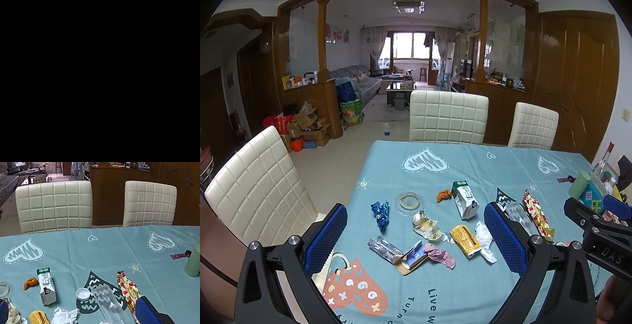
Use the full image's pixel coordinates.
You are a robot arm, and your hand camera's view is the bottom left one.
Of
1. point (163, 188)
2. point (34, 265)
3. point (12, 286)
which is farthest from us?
point (163, 188)

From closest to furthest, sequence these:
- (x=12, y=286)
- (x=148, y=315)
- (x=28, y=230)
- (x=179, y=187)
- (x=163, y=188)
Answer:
(x=148, y=315) < (x=12, y=286) < (x=28, y=230) < (x=163, y=188) < (x=179, y=187)

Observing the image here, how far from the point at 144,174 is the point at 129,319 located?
2140 mm

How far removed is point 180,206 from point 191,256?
1408 millimetres

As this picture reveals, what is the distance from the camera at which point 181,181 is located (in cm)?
158.4

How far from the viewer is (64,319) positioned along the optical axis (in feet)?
1.126

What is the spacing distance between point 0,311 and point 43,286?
30.6 centimetres

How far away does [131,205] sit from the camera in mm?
894

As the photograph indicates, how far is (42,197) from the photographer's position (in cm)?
73.5

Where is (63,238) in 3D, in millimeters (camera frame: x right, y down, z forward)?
(-156, -20, 666)

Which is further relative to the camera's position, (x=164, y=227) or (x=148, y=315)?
(x=164, y=227)

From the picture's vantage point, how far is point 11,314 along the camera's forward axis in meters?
0.322

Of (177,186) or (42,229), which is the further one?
(177,186)

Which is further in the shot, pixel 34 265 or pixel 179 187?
pixel 179 187

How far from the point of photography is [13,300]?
382mm

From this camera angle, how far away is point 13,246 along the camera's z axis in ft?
1.927

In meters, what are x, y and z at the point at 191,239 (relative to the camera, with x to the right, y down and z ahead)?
(0.517, -0.032, 0.774)

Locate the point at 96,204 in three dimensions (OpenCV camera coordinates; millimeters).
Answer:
(-38, -537, 2169)

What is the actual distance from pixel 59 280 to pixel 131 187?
0.655m

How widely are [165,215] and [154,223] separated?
9.9cm

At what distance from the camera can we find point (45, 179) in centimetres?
309.6

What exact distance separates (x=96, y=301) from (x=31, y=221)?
0.567 meters

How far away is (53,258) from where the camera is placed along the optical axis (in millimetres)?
554
